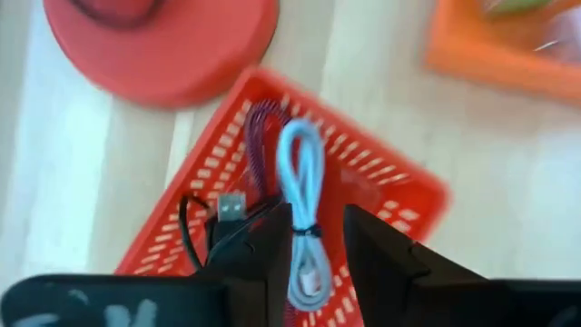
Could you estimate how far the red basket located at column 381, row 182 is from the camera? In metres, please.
about 0.168 metres
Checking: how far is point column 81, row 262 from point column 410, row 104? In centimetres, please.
about 24.1 centimetres
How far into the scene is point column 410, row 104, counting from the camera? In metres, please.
about 0.182 metres
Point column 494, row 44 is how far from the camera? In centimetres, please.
about 17.4 centimetres
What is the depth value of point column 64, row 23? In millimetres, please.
about 174 millimetres
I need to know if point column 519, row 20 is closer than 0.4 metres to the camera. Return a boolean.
true
